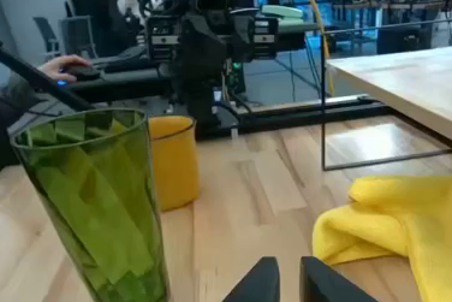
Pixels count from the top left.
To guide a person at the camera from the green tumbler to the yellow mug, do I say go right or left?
right
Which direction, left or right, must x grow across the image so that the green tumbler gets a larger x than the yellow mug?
left
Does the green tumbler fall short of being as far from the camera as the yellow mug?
yes
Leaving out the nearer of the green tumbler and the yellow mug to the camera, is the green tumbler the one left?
no
